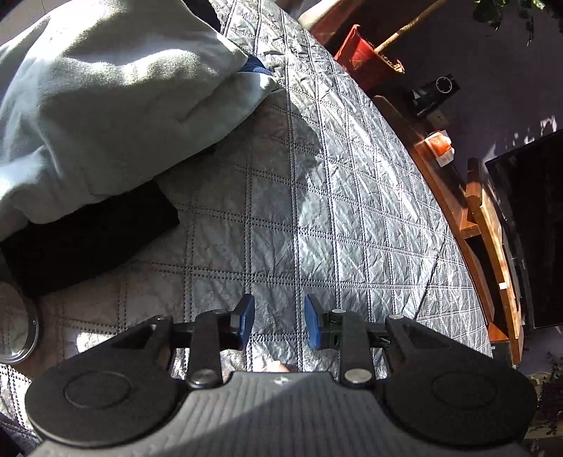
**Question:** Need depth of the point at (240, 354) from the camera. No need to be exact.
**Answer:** The camera is 19 cm from the point at (240, 354).

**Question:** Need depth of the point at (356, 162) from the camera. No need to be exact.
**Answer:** The camera is 34 cm from the point at (356, 162).

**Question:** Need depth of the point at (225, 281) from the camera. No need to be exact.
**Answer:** The camera is 20 cm from the point at (225, 281).

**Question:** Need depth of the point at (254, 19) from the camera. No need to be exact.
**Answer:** The camera is 31 cm from the point at (254, 19).

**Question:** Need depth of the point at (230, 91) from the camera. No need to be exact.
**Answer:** The camera is 21 cm from the point at (230, 91).

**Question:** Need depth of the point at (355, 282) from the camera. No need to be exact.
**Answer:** The camera is 28 cm from the point at (355, 282).

